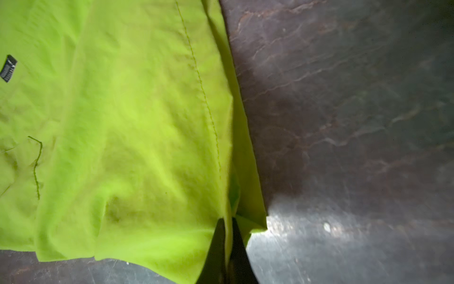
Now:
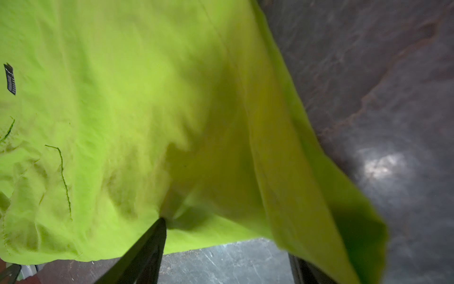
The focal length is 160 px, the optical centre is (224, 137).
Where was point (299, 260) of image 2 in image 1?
on the gripper
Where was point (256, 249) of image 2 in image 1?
out of view
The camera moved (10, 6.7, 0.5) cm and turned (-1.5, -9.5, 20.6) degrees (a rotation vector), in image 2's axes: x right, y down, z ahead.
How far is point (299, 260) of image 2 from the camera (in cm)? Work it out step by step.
Match in image 1: it moves with the camera, so can't triangulate
Estimated depth ≈ 8.2 cm
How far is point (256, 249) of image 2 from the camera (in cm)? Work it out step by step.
Match in image 1: out of view, so can't triangulate
Estimated depth ≈ 11.2 cm
